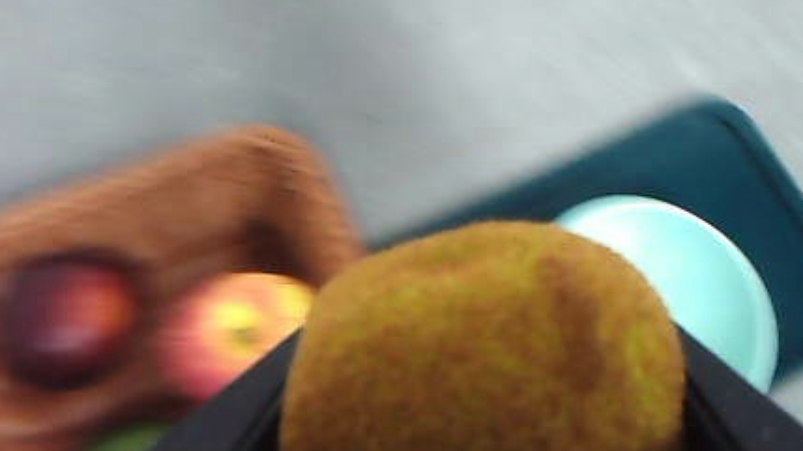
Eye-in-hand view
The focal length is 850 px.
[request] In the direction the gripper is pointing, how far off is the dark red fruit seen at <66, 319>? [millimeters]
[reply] ~225 millimeters
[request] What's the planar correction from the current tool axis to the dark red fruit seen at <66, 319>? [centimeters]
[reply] left 18.8 centimeters and down 13.6 centimeters
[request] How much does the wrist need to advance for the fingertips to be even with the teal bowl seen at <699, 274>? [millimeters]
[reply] ~296 millimeters
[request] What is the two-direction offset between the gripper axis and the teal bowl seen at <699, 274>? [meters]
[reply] right 0.113 meters and down 0.154 meters
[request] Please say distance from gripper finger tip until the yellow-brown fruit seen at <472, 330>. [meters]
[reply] ~0.034 meters
